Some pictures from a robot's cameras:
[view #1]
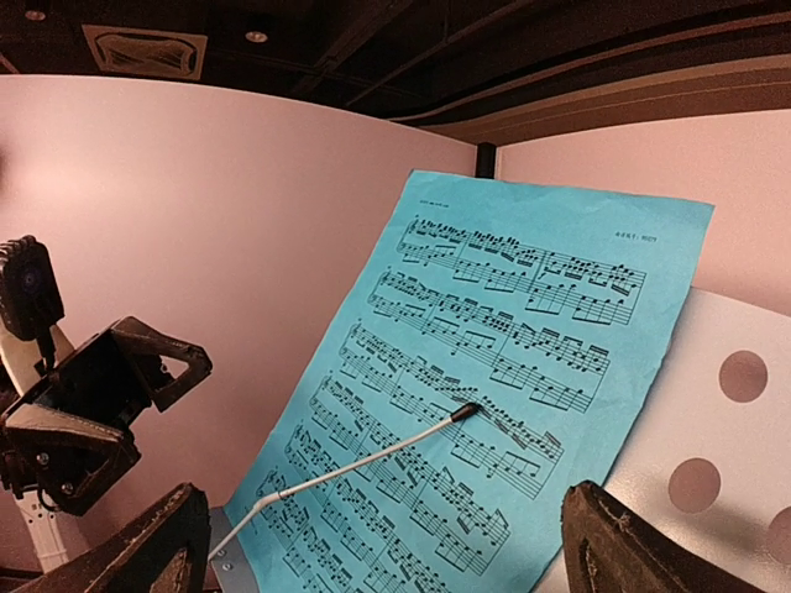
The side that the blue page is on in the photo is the right.
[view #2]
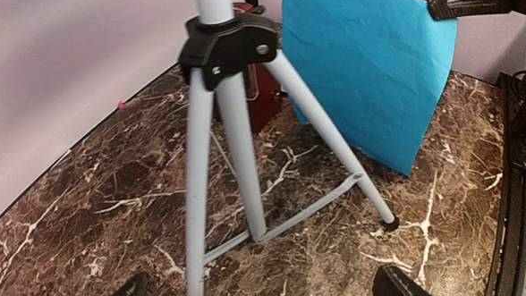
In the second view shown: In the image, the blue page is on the right.
